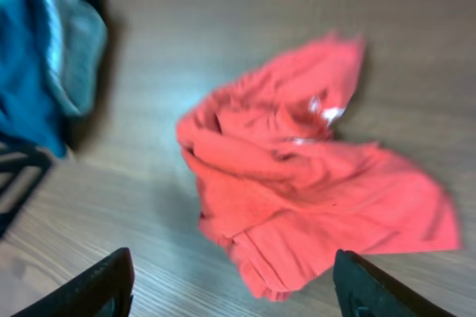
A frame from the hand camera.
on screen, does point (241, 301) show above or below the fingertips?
Below

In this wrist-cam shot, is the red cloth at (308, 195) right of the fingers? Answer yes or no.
Yes

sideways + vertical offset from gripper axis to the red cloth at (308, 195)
Right: 0.071 metres, down: 0.089 metres

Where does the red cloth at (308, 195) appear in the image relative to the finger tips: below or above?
Above

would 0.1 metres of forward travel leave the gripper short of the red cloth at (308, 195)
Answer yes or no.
Yes

